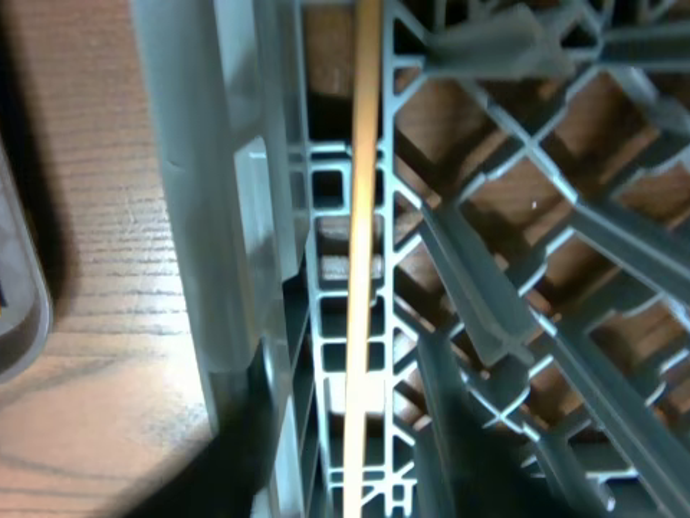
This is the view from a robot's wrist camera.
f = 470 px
The surface at (x=545, y=246) lies at roughly 0.17 metres from the camera.
The depth at the surface at (x=196, y=32) is 0.06 metres.
Looking through the camera, the surface at (x=186, y=256) is about 0.08 metres away.
From the viewpoint of this photo, the surface at (x=562, y=380) is 0.21 metres away.
Of the surface at (x=653, y=256) and the surface at (x=39, y=416), the camera is farther from the surface at (x=39, y=416).
The distance from the surface at (x=207, y=55) to the surface at (x=39, y=416) is 0.22 metres.
Judging by eye, the surface at (x=207, y=55) is 0.07 metres from the camera.
